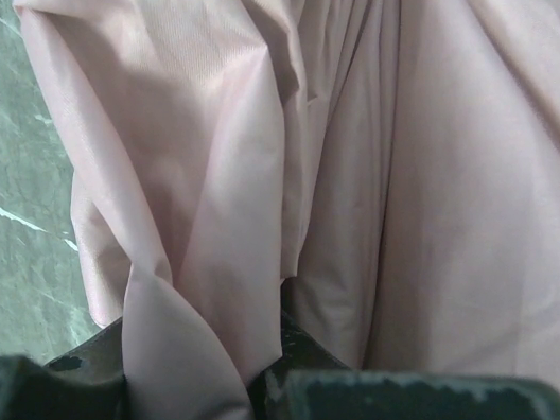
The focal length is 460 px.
Depth order question: does the surface at (292, 336) come after the surface at (487, 250) going away from the camera?
No.
The surface at (547, 254) further away than the surface at (97, 367)?
Yes.
What distance is the surface at (549, 101) from the camera at (millimeters)? Leave out the unit.
107
I need to know if the surface at (326, 235) is closer than 50 millimetres to the camera.
No.
What's the depth of the surface at (528, 95) in this frame (millimeters)? Leave out the unit.
110
If I drew a straight line from the surface at (549, 101) to the surface at (326, 235), how long would it be (millimeters)? Leave out the unit.
57
